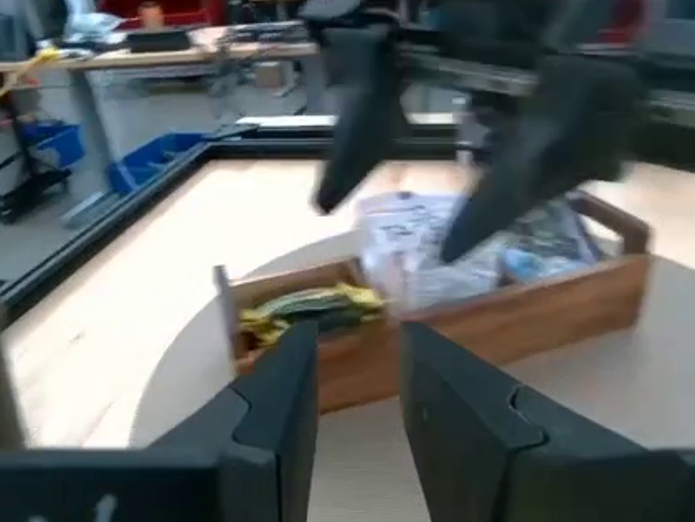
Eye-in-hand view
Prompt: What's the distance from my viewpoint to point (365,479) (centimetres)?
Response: Looks like 25.3 centimetres.

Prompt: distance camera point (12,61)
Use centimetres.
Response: I'd estimate 218.8 centimetres.

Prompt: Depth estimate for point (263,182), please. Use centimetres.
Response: Looks like 58.7 centimetres.

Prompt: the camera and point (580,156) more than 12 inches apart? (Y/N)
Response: N

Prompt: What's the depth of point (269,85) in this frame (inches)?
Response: It's 152.0 inches away.

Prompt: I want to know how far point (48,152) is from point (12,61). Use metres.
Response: About 0.819 metres apart.

